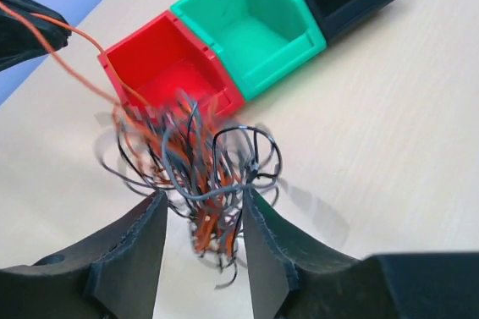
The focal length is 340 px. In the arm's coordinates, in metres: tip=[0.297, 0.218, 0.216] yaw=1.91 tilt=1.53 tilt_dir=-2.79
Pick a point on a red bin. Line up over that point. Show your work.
Red bin: pixel (165, 67)
Where the gripper would land: (282, 300)
Gap right in the image ≈ -0.128 m
Gap up in the image ≈ 0.338 m
Image right, in the arm's axes = (cos(yaw), sin(yaw)) = (cos(1.91), sin(1.91)) = (-0.333, 0.943)
Image up, in the arm's axes = (-sin(yaw), cos(yaw)) = (-0.943, -0.333)
Move = gap right * image right + gap up * image up = -0.128 * (-0.333, 0.943) + 0.338 * (-0.943, -0.333) = (-0.276, -0.233) m
Target = tip + move = (0.297, 0.218) + (-0.276, -0.233) = (0.021, -0.015) m
Length of the move = sqrt((-0.276)^2 + (-0.233)^2) = 0.361 m
Lined up before the move (within 0.02 m)? 0.361 >= 0.02, so no
